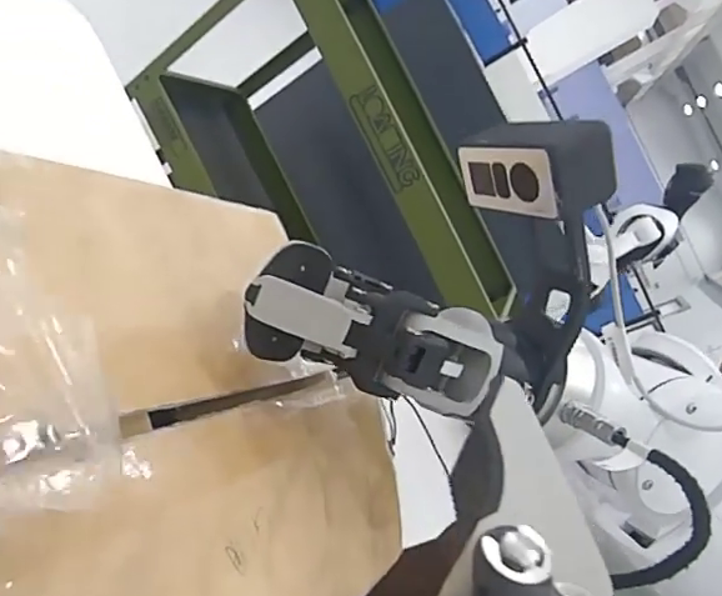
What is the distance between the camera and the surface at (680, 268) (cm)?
Its depth is about 649.0 cm.
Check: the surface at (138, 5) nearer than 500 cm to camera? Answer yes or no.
yes
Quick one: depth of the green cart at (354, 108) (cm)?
That's 95.7 cm.
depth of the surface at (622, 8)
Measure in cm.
The surface at (622, 8) sits about 591.7 cm away.
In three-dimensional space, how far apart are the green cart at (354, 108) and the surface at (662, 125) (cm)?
roughly 669.7 cm
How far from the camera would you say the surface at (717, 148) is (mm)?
6805 mm, roughly.
